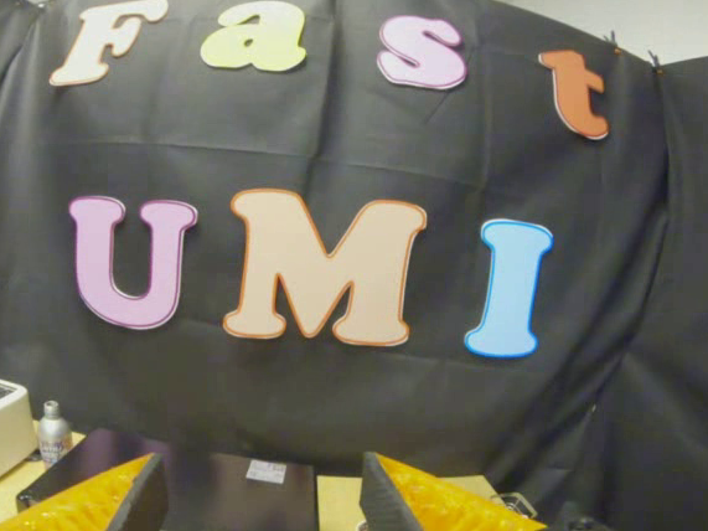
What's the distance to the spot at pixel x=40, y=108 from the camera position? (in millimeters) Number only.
693

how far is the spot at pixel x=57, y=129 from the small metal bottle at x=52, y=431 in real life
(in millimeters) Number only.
750

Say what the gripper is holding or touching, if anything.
Nothing; its fingers are open and empty.

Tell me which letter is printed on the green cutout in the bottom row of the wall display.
There is no green cutout in the bottom row; the yellow-green one is in the top row and is a letter "a".

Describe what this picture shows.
Colorful cutout letters spelling "Fast UMI" hang on a black cloth backdrop above a table with a flat dark object, a silvery bottle and part of a white appliance, with two yellow-orange gripper fingers in the foreground.

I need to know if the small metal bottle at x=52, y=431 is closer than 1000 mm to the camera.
yep

